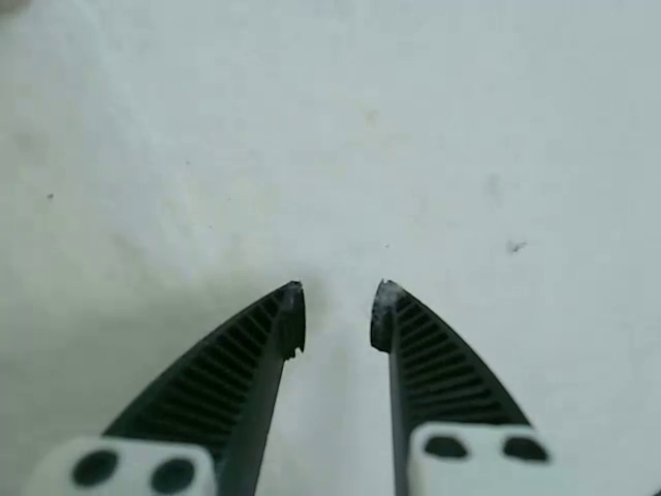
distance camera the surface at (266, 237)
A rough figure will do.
0.15 m.
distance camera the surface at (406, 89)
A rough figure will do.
0.16 m.
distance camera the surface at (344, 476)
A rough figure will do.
0.15 m.
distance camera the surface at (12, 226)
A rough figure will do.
0.13 m.
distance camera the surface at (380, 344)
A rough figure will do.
0.12 m.
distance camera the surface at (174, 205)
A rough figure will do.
0.14 m.
